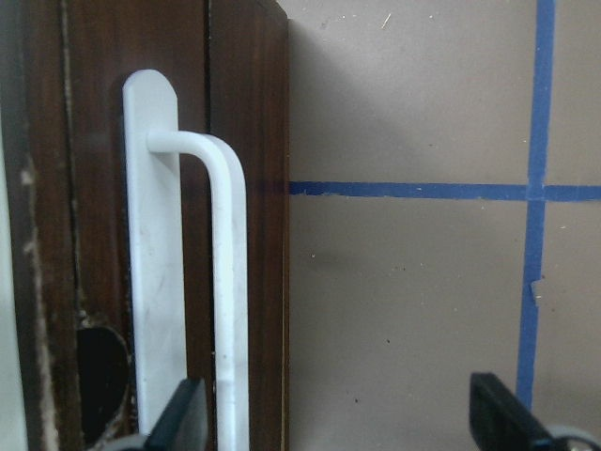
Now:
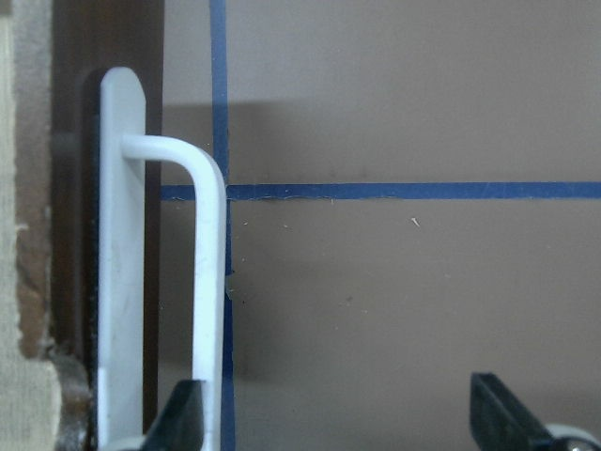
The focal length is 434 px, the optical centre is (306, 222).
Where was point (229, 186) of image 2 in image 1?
[546, 186]
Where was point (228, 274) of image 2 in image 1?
[536, 280]
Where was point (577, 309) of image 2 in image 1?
out of view
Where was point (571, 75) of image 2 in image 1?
out of view
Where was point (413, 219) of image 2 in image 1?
out of view
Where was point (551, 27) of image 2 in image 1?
out of view
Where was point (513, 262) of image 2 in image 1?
out of view
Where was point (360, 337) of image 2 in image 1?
out of view
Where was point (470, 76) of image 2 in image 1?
out of view
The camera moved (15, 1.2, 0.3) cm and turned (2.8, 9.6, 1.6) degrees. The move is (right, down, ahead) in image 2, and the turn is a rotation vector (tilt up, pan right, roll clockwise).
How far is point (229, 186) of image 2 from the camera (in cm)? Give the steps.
Match in image 1: (546, 186)
Lens distortion: small
Without the rotation = (546, 186) rotated by (-2.8, -9.6, -1.6) degrees = (457, 204)
Shift in x = 457 - 229 = 228 px
Pixels from centre = 457 - 306 = 151 px
Depth = (focal length × move right - pixels from centre × move ahead) / shift = (434 × 15 - 151 × 0.3) / 228 = (6510 - 45.3) / 228 = 6464.7 / 228 = 28.4 cm
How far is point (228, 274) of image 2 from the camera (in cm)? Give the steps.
Match in image 1: (536, 280)
Lens distortion: small
Without the rotation = (536, 280) rotated by (-2.8, -9.6, -1.6) degrees = (453, 292)
Shift in x = 453 - 228 = 225 px
Pixels from centre = 453 - 306 = 147 px
Depth = (focal length × move right - pixels from centre × move ahead) / shift = (434 × 15 - 147 × 0.3) / 225 = (6510 - 44.1) / 225 = 6465.9 / 225 = 28.7 cm
